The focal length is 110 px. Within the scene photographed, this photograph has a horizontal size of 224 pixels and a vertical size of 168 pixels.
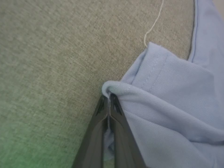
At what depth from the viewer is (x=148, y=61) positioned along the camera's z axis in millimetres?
101

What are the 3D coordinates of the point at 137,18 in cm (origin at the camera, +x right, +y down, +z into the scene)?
(2.3, -6.0, 10.2)

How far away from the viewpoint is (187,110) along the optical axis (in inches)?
4.76

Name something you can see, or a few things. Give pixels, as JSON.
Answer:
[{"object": "garment", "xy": [173, 93]}]

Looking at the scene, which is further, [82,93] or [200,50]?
[200,50]

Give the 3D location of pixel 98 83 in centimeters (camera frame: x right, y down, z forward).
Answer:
(-1.0, 0.0, 8.5)

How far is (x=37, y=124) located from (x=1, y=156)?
0.027m

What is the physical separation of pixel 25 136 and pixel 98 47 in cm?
7.6

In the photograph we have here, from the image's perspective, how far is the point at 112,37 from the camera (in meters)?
0.090

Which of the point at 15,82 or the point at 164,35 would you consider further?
the point at 164,35

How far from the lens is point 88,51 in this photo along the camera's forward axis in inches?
3.27

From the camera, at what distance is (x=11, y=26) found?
0.067 metres

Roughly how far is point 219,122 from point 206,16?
14.7cm

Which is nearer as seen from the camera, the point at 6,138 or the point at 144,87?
the point at 6,138

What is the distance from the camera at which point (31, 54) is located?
0.230ft

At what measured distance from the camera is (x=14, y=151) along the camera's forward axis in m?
0.068

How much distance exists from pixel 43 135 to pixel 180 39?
0.509 ft

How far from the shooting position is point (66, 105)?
7.7 centimetres
